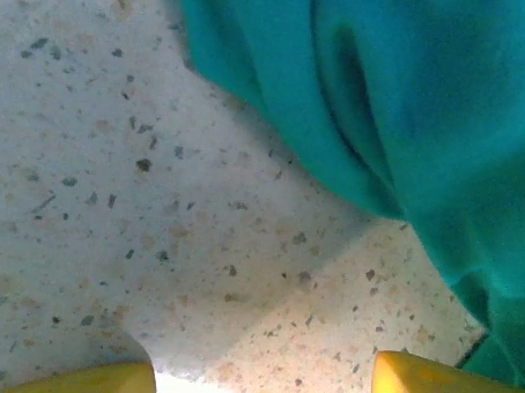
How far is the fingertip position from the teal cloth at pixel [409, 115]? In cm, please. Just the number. 6
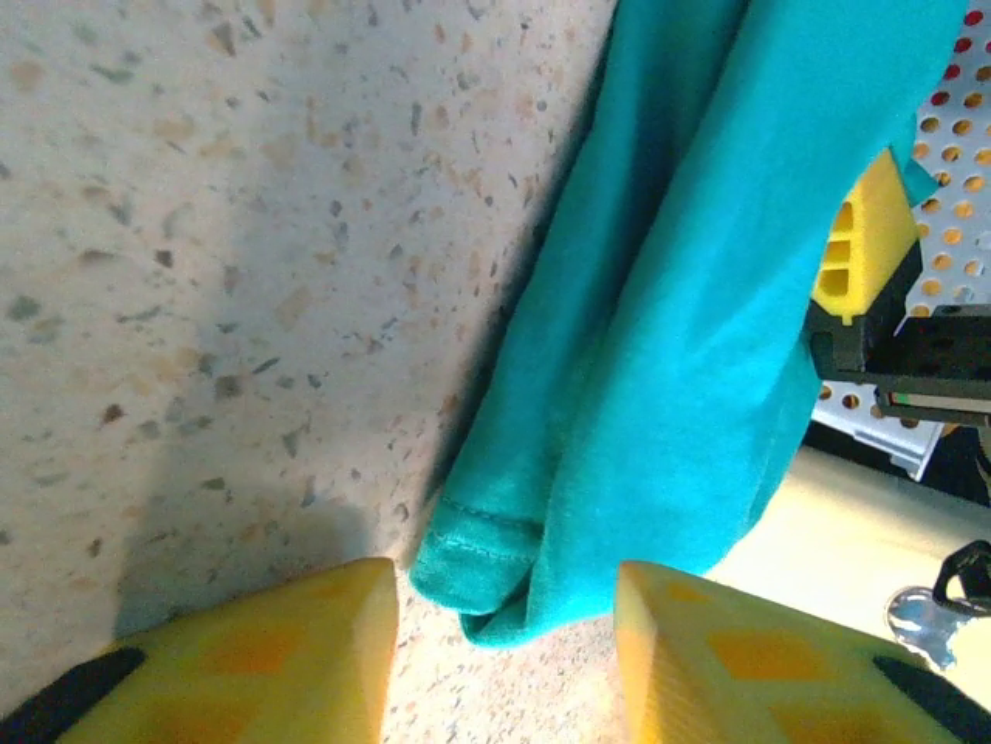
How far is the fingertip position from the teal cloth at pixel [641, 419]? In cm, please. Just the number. 4
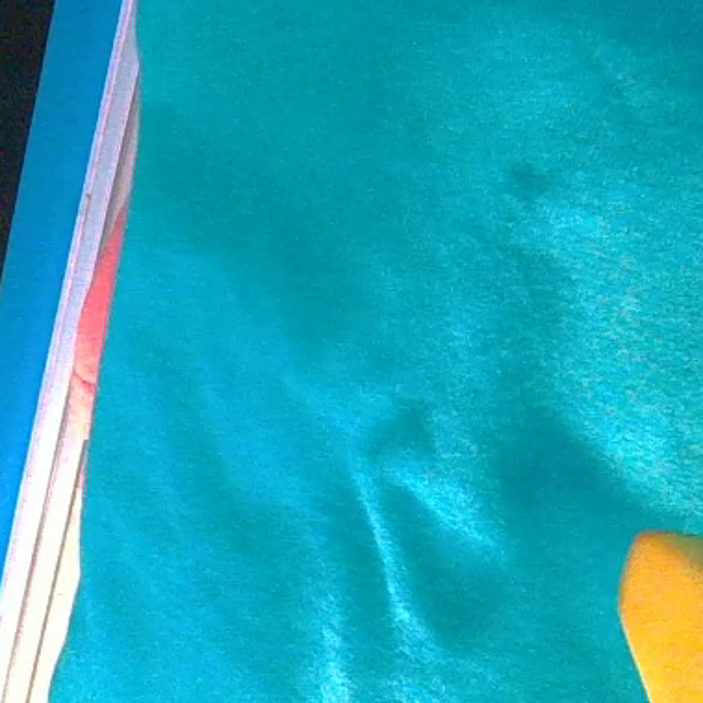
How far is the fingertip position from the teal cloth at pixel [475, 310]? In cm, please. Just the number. 7
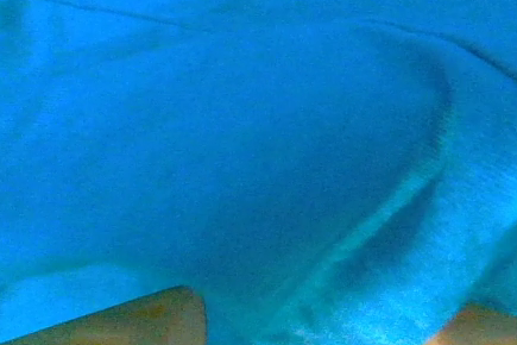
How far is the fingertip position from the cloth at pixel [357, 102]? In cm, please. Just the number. 4
